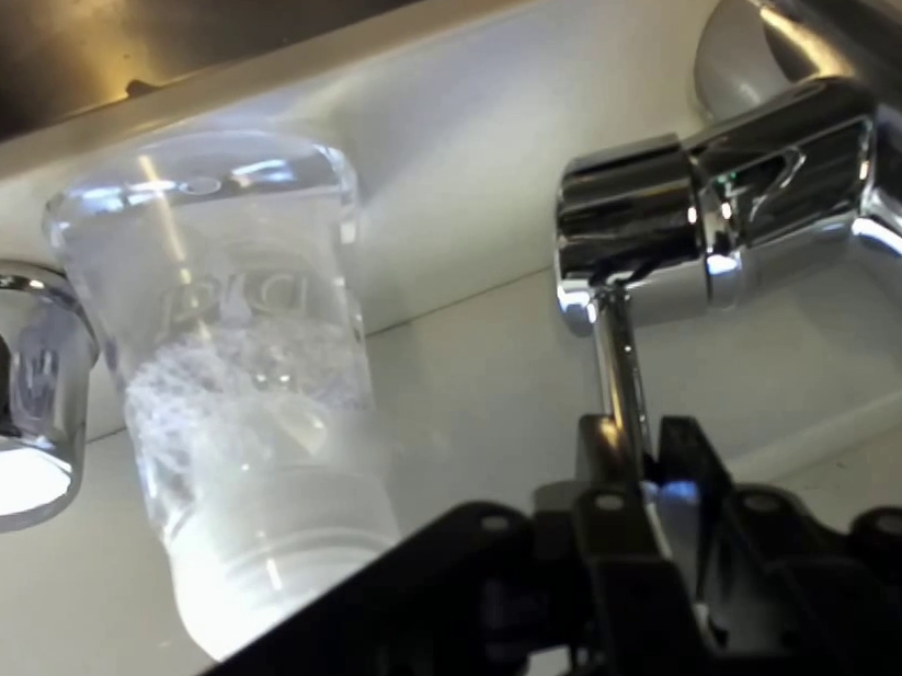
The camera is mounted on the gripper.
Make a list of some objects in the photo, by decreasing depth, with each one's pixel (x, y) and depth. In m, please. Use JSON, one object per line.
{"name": "clear plastic soap bottle", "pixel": [207, 268], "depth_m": 0.197}
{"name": "chrome cylindrical cap", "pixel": [628, 217], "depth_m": 0.195}

